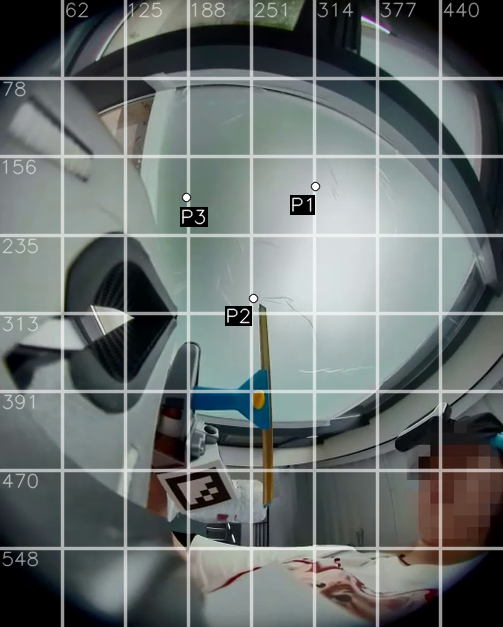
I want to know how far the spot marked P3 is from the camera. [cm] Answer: 24.7 cm
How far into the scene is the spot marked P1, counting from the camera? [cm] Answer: 23.1 cm
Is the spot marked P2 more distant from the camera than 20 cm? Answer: yes
